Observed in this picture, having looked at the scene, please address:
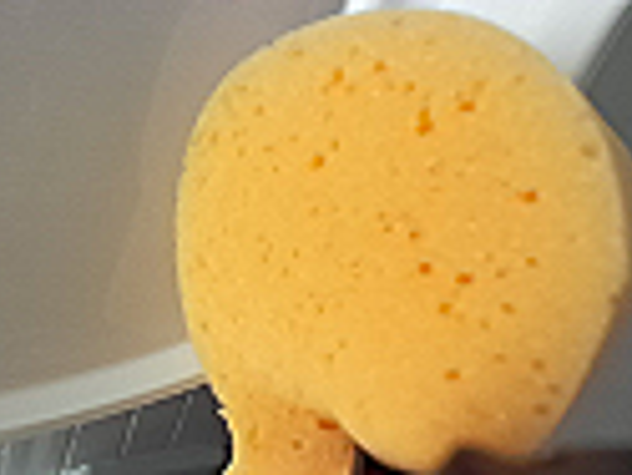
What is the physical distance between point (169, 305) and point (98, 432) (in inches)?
23.18

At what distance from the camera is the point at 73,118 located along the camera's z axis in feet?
0.493

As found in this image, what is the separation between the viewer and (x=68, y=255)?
0.550 ft

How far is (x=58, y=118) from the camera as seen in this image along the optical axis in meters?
0.148

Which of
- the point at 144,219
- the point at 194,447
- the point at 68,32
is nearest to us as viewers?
the point at 68,32

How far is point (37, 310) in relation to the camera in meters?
0.170

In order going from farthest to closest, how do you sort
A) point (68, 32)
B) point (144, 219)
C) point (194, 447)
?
point (194, 447) > point (144, 219) > point (68, 32)

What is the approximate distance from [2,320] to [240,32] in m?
0.137

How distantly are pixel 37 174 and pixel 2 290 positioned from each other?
0.046m

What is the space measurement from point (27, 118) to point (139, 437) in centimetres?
69.7

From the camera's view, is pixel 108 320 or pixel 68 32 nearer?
pixel 68 32

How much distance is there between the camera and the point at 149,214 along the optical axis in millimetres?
174

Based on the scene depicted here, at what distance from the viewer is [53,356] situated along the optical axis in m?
0.177

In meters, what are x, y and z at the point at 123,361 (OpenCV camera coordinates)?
(-0.081, 0.052, 0.188)

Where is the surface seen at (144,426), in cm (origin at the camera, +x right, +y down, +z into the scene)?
(-27.4, 30.3, 70.7)

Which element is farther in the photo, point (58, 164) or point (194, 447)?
point (194, 447)

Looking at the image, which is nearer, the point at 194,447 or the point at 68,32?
the point at 68,32

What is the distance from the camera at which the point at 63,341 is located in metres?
0.178

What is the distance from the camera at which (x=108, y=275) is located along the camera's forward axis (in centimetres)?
17.6

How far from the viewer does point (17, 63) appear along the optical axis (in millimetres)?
137

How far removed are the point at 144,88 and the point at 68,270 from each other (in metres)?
0.075

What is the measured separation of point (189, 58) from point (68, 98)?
1.65 inches

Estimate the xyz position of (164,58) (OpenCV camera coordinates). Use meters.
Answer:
(-0.052, -0.061, 0.152)
